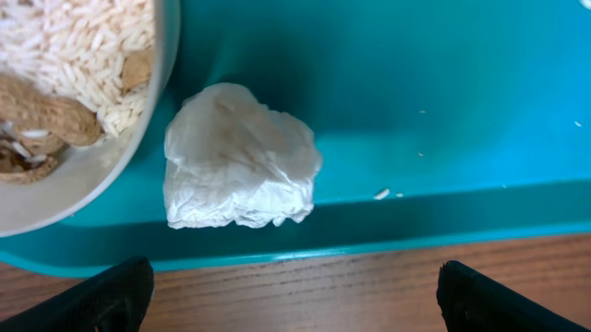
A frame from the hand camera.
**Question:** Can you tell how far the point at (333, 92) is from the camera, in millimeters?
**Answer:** 109 millimeters

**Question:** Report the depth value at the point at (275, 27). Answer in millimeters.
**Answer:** 100 millimeters

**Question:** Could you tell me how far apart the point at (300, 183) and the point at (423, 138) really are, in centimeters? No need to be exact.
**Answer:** 5 centimeters

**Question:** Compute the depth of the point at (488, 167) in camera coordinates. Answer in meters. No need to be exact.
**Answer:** 0.12 meters

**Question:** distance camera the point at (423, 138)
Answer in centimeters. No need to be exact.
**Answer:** 12 centimeters

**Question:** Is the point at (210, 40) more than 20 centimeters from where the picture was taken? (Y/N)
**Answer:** N

